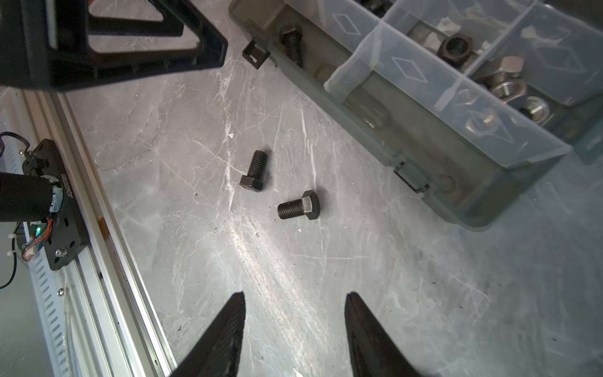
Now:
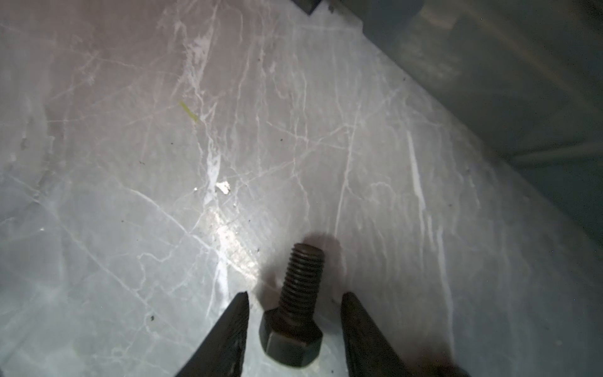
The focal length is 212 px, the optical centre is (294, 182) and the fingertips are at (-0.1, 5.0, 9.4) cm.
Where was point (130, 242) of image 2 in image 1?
[189, 162]
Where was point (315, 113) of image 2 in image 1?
[268, 104]
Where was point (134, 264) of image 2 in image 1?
[191, 171]
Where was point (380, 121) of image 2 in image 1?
[291, 105]
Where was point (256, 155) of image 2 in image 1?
[244, 121]
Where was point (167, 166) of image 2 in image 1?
[208, 129]
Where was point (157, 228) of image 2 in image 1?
[202, 155]
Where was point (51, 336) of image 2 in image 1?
[148, 209]
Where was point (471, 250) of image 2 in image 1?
[322, 151]
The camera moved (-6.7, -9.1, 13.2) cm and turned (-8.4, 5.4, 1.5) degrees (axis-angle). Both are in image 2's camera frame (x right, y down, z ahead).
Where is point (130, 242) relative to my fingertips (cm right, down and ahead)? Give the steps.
Same point in image 1: (189, 162)
Lens distortion: small
Corrected for the turn = (189, 162) rotated by (8.4, -5.4, -1.5) degrees = (159, 131)
Shift in y = 131 - 242 = -111 px
Pixels from centre = 131 - 182 = -51 px
Depth = (focal length × move down - pixels from centre × move ahead) / shift = (212 × (-9.1) - (-51) × 13.2) / (-111) = (-1929.2 - (-673.2)) / (-111) = -1256 / (-111) = 11.3 cm
Right of the camera ≈ -8.7 cm
Down from the camera ≈ 3.0 cm
From the fingertips = (right, down, depth) - fingertips = (-8.7, 3.0, 11.3) - (-0.1, 5.0, 9.4) = (-8.6, -2.0, 1.9) cm
Would closing now pinch that exact spot? no
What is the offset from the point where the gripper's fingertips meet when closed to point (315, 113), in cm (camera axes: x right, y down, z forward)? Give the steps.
Same point in image 1: (268, 104)
Lens distortion: small
Corrected for the turn = (268, 104) rotated by (8.4, -5.4, -1.5) degrees = (242, 66)
Shift in x = 242 - 315 = -73 px
Pixels from centre = 242 - 294 = -52 px
Depth = (focal length × move right - pixels from centre × move ahead) / shift = (212 × (-6.7) - (-52) × 13.2) / (-73) = (-1420.4 - (-686.4)) / (-73) = -734 / (-73) = 10.1 cm
Right of the camera ≈ 1.0 cm
Down from the camera ≈ -3.1 cm
From the fingertips = (right, down, depth) - fingertips = (1.0, -3.1, 10.1) - (-0.1, 5.0, 9.4) = (1.1, -8.1, 0.7) cm
Would closing now pinch that exact spot? no
